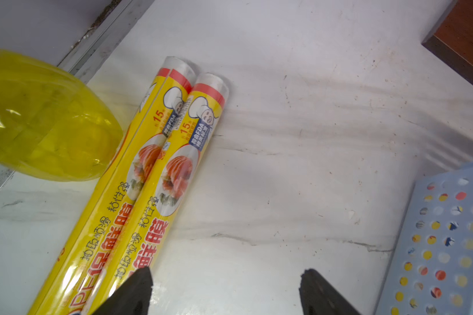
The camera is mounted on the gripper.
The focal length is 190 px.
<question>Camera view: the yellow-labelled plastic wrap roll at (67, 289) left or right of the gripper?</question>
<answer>left</answer>
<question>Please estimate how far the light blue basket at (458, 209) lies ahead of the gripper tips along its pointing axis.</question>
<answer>7.8 cm</answer>
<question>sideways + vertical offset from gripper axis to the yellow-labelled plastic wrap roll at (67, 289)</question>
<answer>left: 13.7 cm and down: 7.1 cm</answer>
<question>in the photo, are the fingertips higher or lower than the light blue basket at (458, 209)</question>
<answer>lower</answer>
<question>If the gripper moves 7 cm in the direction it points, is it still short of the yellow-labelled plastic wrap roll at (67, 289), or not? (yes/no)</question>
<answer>no</answer>
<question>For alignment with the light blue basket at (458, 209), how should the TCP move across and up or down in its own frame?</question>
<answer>right: 20.7 cm and down: 2.0 cm</answer>
